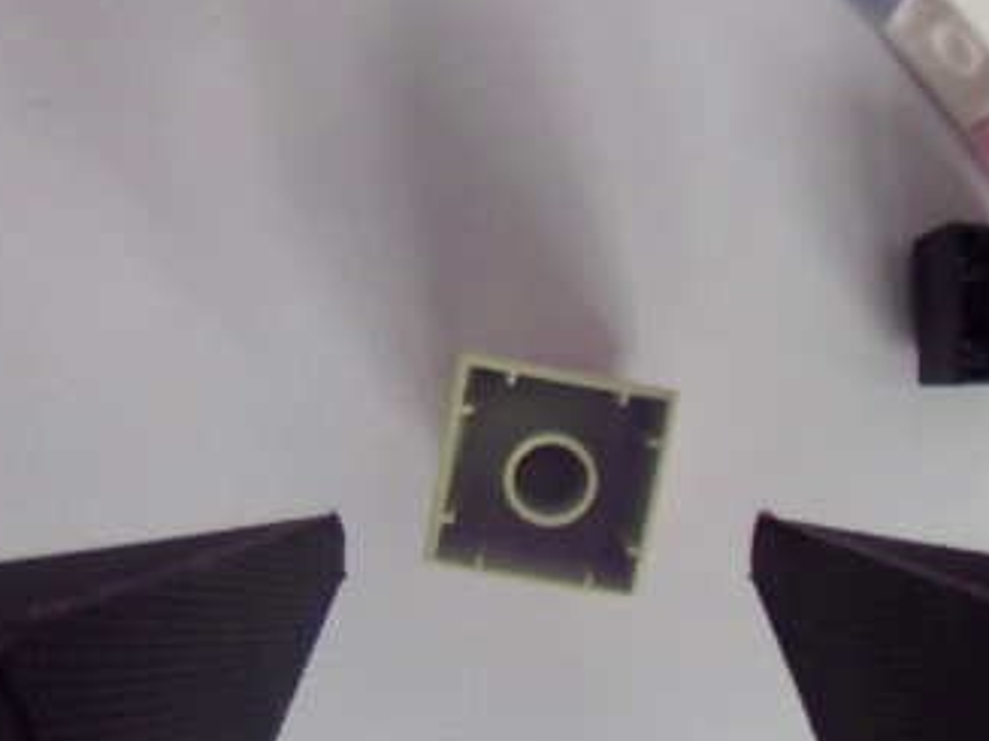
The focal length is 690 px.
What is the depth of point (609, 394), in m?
0.100
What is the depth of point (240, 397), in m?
0.146
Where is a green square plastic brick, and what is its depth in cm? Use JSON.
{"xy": [561, 434], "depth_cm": 10.0}
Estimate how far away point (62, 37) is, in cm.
15.6
